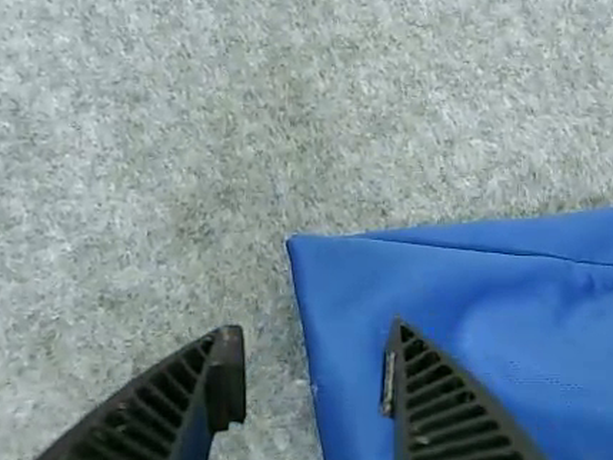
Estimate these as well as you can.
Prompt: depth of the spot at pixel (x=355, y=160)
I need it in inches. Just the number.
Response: 9.7

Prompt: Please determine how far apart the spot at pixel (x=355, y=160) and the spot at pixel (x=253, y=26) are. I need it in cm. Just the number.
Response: 6.6

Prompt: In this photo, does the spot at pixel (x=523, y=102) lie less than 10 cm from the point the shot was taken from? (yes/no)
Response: No

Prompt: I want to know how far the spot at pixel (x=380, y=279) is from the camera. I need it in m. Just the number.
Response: 0.191

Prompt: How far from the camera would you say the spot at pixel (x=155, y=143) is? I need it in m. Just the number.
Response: 0.225

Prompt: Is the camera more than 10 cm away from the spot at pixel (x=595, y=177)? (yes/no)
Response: Yes

